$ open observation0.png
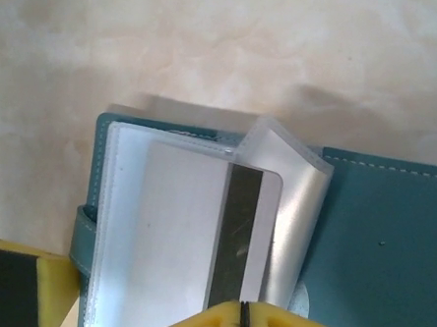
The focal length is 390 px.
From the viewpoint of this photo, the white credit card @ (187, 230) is 12.9 cm away.
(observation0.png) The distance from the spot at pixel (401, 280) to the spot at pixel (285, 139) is 5.4 cm.
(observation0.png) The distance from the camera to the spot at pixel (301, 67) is 12.9 cm.
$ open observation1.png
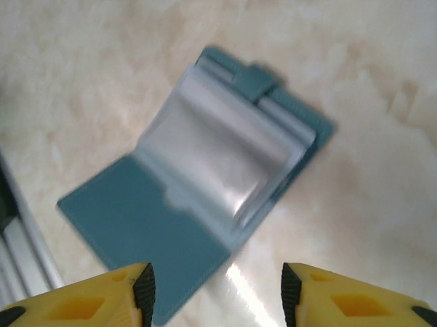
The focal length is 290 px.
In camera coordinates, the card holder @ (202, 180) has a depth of 19.6 cm.
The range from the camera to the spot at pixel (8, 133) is 28.2 cm.
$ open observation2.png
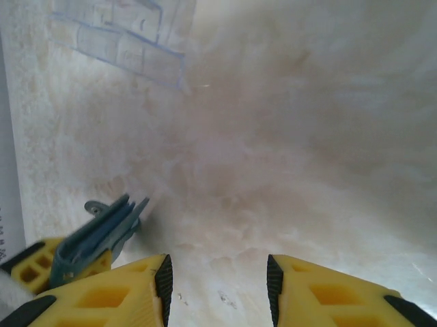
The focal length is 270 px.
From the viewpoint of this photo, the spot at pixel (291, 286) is 6.8 cm away.
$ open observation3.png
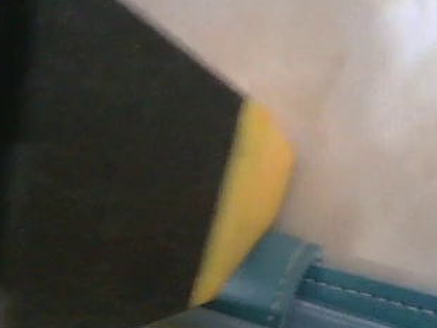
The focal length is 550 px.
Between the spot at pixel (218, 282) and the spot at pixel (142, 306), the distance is 1.6 cm.
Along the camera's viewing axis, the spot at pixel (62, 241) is 7.1 cm out.
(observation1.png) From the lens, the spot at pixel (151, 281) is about 9.1 cm away.
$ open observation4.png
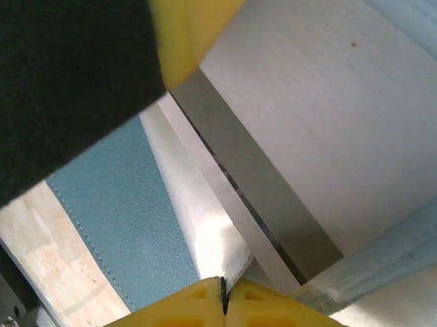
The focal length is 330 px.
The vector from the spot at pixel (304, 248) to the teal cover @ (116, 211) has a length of 8.7 cm.
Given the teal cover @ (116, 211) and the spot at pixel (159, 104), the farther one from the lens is the teal cover @ (116, 211).
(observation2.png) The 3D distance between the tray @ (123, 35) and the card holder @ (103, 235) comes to 17.4 cm.
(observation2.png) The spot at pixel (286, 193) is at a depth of 14.1 cm.
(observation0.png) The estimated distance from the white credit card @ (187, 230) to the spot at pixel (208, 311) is 4.8 cm.
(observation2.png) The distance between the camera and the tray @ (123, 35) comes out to 23.8 cm.
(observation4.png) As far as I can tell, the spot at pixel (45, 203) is 19.1 cm from the camera.
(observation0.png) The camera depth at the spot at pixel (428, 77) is 10.9 cm.
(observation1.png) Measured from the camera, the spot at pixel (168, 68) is 21.6 cm away.
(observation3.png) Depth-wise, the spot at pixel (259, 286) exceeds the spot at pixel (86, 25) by 4.4 cm.
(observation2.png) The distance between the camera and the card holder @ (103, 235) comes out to 18.4 cm.
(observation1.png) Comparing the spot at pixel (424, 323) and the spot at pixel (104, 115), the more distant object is the spot at pixel (104, 115).
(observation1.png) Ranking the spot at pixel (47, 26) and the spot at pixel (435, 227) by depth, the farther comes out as the spot at pixel (47, 26).
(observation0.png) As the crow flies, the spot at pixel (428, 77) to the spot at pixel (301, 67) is 3.9 cm.
